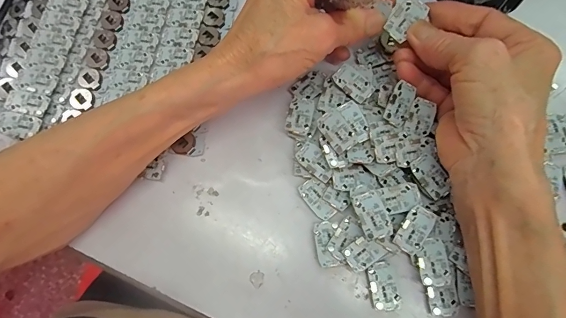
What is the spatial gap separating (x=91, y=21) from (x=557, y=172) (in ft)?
1.218

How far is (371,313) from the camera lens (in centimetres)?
23.4

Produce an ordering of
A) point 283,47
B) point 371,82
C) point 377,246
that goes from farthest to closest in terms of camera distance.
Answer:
point 371,82 → point 377,246 → point 283,47

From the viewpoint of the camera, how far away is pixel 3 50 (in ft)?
0.957

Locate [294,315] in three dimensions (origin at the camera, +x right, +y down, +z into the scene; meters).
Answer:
(0.007, 0.102, 0.236)

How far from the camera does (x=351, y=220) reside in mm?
243

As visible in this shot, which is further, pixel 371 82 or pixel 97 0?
pixel 97 0

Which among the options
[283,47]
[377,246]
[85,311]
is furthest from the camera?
[85,311]

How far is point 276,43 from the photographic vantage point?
210 mm

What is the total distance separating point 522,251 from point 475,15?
147mm

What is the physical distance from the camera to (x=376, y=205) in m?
0.232

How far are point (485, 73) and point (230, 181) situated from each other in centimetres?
17.1

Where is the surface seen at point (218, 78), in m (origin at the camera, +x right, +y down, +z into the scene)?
(-0.039, -0.048, 0.218)

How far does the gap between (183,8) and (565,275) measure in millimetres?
308

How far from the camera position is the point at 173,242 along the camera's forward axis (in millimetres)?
250

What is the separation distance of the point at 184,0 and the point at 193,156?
0.443 feet

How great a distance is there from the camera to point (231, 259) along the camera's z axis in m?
0.247

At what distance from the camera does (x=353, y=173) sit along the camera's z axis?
25.0cm

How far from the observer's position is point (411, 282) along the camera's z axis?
0.781ft

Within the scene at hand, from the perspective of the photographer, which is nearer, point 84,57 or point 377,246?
point 377,246

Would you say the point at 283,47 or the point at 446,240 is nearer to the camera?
the point at 283,47

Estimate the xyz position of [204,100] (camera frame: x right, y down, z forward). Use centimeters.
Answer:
(-4.9, -3.6, 22.4)

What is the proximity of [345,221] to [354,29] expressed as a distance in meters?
0.126
